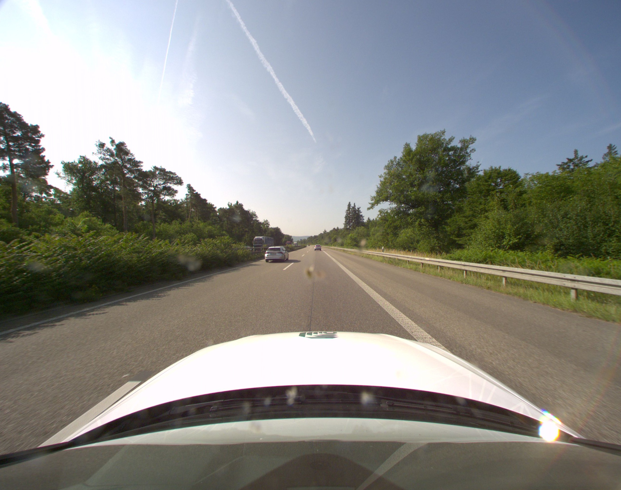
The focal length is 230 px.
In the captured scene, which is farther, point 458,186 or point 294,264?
point 458,186

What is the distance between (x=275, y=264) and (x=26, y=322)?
14.6m

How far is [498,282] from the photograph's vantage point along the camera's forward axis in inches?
303

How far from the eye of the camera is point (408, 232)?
162ft

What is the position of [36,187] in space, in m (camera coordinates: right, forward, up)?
(-71.26, 59.48, 14.06)

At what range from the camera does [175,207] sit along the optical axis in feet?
249

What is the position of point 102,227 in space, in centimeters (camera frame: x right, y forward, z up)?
(-3677, 4019, 276)

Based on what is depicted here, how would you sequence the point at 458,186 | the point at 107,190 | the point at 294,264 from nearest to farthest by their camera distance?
the point at 294,264
the point at 458,186
the point at 107,190

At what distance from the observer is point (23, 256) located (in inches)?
236

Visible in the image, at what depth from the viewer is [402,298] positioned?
659 centimetres

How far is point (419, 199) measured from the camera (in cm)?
2829

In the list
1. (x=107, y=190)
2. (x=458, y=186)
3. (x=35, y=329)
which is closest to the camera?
(x=35, y=329)

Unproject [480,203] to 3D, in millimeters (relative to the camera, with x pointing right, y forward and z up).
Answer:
(15837, 22263, 3790)

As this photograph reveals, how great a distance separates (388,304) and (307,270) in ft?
29.2

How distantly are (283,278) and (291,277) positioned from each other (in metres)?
0.39

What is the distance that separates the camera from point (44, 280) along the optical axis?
5837mm

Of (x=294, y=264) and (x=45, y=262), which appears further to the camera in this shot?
(x=294, y=264)

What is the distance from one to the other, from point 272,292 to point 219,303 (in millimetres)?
1826

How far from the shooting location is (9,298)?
494 centimetres

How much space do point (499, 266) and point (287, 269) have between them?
10688mm

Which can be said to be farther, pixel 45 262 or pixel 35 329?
pixel 45 262

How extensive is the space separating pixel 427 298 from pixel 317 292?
10.7ft

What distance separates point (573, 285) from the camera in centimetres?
547
